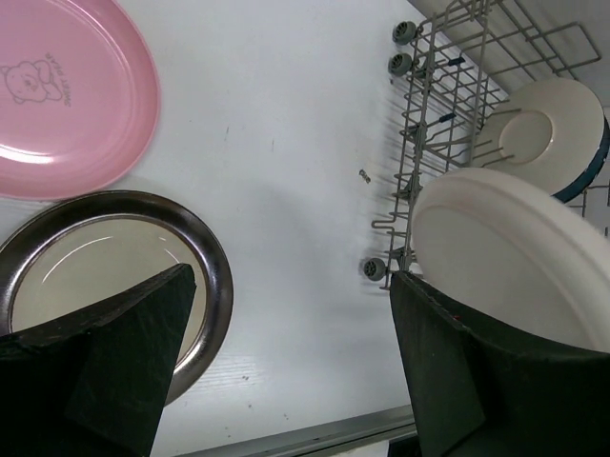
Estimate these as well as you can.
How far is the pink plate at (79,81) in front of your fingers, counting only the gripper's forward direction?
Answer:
23.5 centimeters.
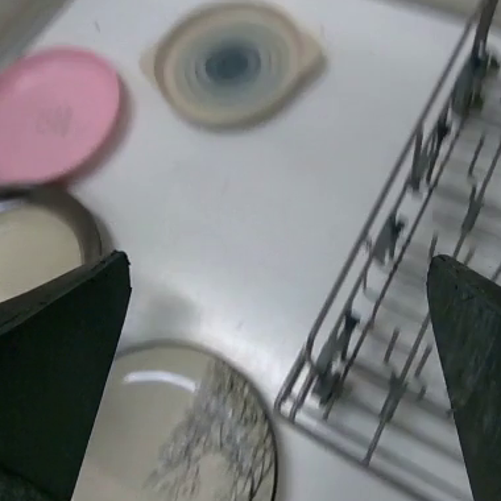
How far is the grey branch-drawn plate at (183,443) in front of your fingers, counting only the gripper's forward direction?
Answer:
4.8 centimeters.
